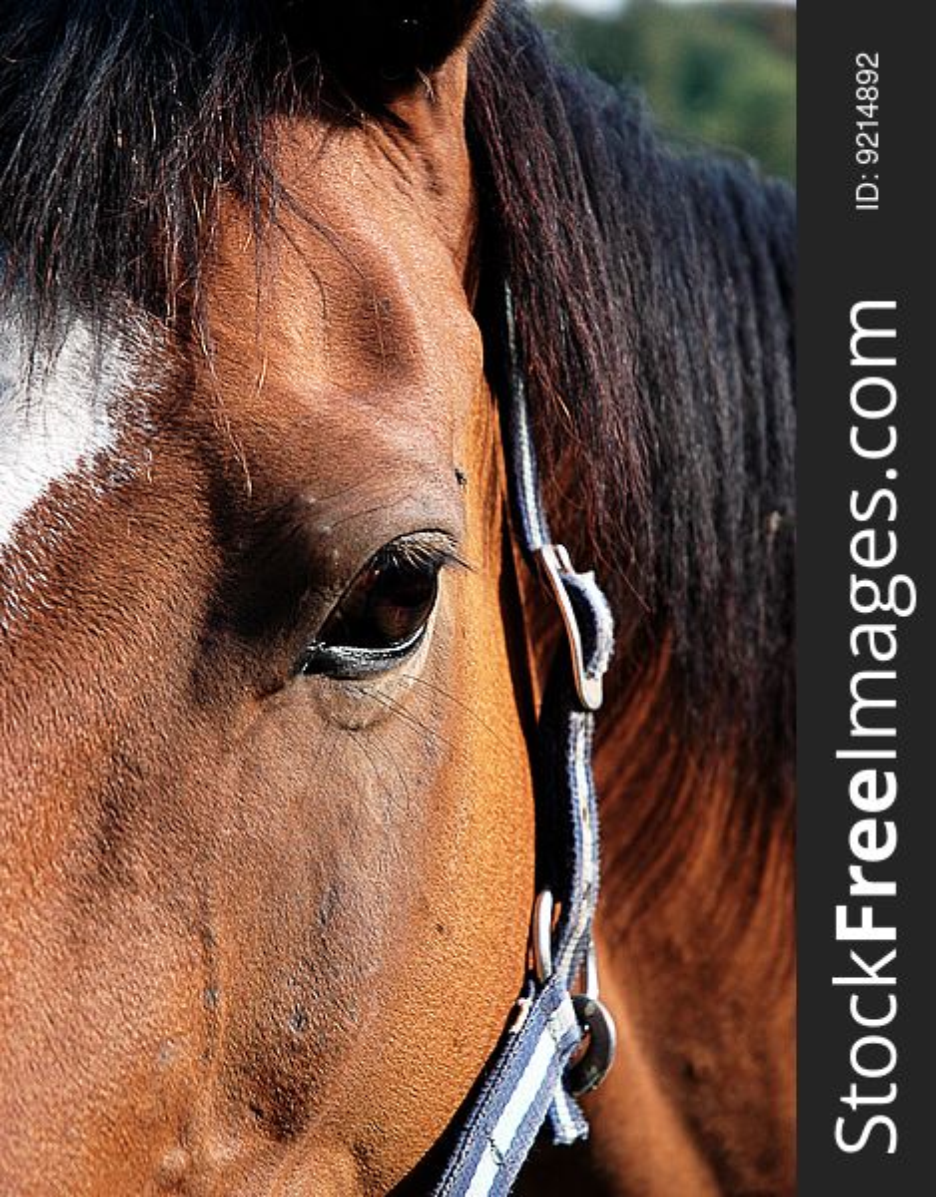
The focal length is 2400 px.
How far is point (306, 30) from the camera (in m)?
0.802
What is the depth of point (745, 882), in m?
1.034
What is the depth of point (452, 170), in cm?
84.3
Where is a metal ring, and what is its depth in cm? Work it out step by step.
Location: (593, 1046)
Opposite edges: (587, 1092), (595, 998)
Size in the image = sqrt((595 - 587)**2 + (1092 - 998)**2) = 94 px
Real size ~ 3.5 cm
Depth = focal length * real size / size in the image = 2400 * 3.5 / 94 = 89.4 cm
